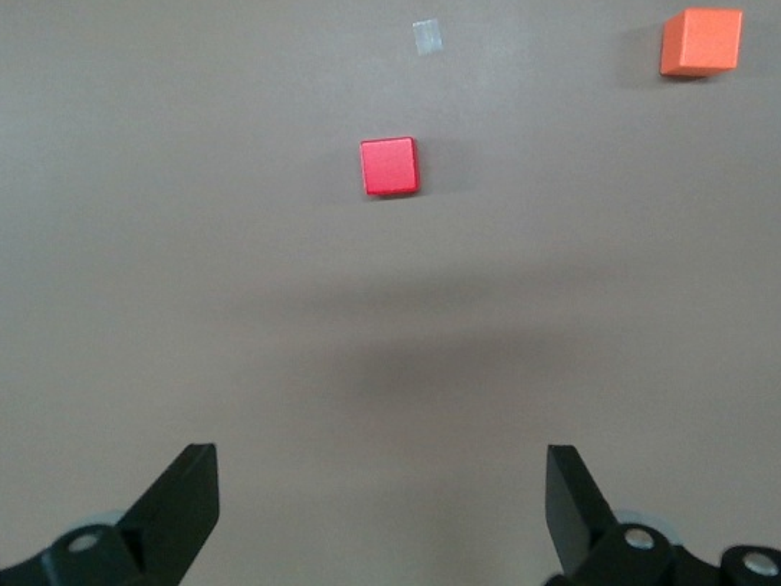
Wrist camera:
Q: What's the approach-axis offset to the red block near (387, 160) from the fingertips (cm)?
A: 35.0 cm
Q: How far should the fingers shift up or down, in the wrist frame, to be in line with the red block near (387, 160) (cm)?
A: 10.9 cm up
